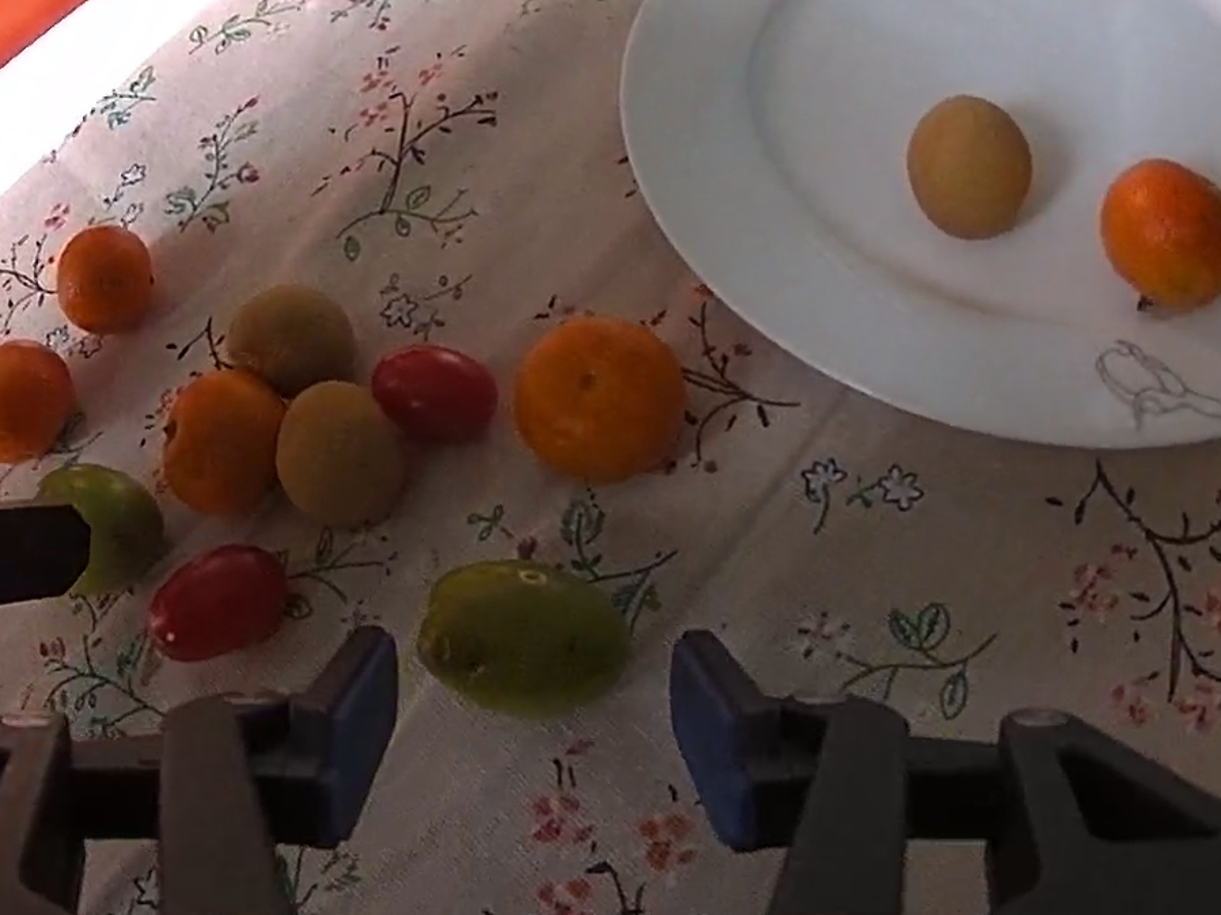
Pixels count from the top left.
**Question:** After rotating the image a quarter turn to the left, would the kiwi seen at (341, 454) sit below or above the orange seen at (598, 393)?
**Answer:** Below

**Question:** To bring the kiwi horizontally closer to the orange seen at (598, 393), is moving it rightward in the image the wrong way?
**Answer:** No

